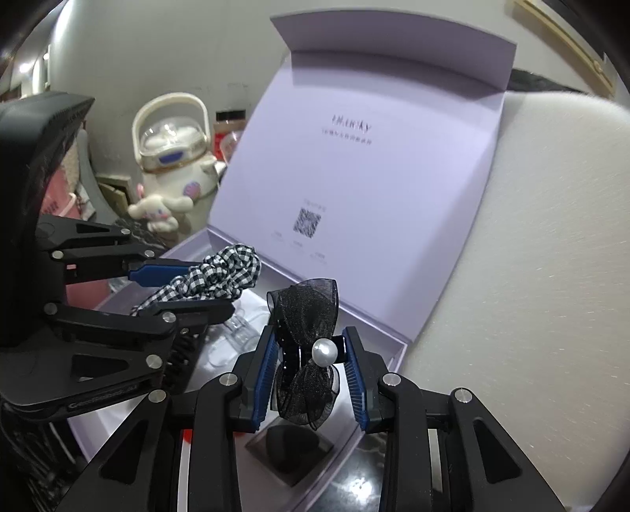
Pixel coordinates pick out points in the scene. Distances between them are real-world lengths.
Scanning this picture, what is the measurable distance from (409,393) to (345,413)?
4.93 inches

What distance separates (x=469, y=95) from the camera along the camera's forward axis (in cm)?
12.4

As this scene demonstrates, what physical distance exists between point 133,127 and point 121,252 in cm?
19.4

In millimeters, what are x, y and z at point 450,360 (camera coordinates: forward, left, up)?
(120, -83, -55)

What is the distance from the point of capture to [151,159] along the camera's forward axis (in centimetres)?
19.5

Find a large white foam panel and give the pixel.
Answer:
[532,256]

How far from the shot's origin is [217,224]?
23.0 centimetres

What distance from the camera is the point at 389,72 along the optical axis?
5.91 inches

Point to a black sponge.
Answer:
[289,449]

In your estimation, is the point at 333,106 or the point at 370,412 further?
the point at 333,106

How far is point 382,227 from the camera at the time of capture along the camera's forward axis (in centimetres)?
16.2

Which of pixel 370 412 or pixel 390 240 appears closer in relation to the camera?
pixel 370 412

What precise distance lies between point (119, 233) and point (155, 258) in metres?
0.034

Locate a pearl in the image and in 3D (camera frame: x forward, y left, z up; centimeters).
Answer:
(325, 352), at (8.6, -0.5, -3.1)

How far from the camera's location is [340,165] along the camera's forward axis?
6.82 inches

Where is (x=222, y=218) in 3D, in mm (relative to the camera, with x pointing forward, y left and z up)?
(227, 88, 50)

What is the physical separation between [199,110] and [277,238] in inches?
7.67

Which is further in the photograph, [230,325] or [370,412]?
[230,325]

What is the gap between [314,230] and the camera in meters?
0.184

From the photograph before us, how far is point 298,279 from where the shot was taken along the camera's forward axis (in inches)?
7.60
